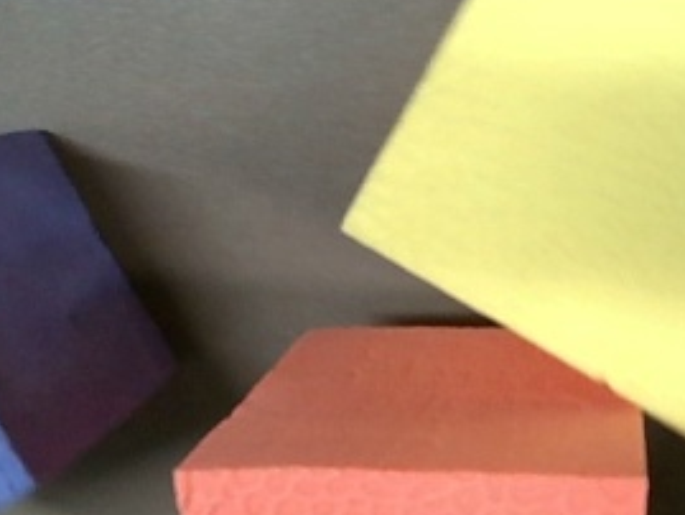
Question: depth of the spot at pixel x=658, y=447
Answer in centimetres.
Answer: 20.1 centimetres

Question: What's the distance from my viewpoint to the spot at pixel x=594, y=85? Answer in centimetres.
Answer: 12.5 centimetres

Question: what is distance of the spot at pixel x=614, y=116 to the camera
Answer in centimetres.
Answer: 12.6 centimetres

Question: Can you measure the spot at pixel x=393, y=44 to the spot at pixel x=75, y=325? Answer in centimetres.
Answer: 8.1 centimetres

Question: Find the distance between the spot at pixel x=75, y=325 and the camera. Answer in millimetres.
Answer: 196 millimetres

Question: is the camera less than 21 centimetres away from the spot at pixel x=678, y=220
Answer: yes

